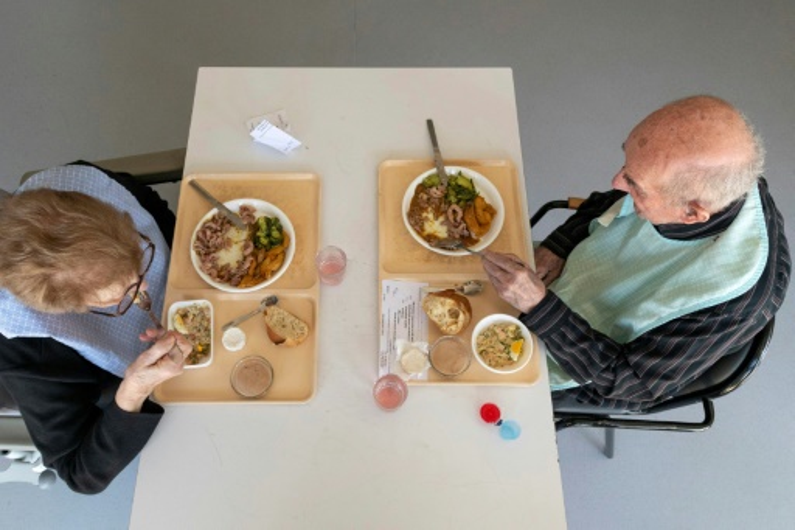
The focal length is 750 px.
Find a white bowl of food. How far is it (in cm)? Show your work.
Location: (454, 210)
Endpoints: (402, 205), (503, 215)
Apparent size = √((503 - 402)² + (215 - 205)²) = 101 px
Physical size ≈ 22.8 cm
Distance from the camera = focal length · physical size / apparent size = 750 · 22.8 / 101 = 169.3 cm
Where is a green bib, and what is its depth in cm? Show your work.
Location: (659, 271)
Endpoints: (555, 292), (767, 244)
Apparent size = √((767 - 555)² + (292 - 244)²) = 217 px
Physical size ≈ 46.1 cm
Distance from the camera = focal length · physical size / apparent size = 750 · 46.1 / 217 = 159.3 cm
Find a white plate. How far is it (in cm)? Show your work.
Location: (258, 212)
Endpoints: (201, 275), (284, 215)
Apparent size = √((284 - 201)² + (275 - 215)²) = 102 px
Physical size ≈ 23.3 cm
Distance from the camera = focal length · physical size / apparent size = 750 · 23.3 / 102 = 171.3 cm
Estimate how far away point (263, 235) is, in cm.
165.5
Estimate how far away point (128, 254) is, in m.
1.42
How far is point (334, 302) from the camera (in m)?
1.61
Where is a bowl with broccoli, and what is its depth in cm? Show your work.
Location: (243, 246)
Endpoints: (193, 263), (294, 229)
Apparent size = √((294 - 193)² + (263 - 229)²) = 107 px
Physical size ≈ 23.4 cm
Distance from the camera = focal length · physical size / apparent size = 750 · 23.4 / 107 = 164.0 cm
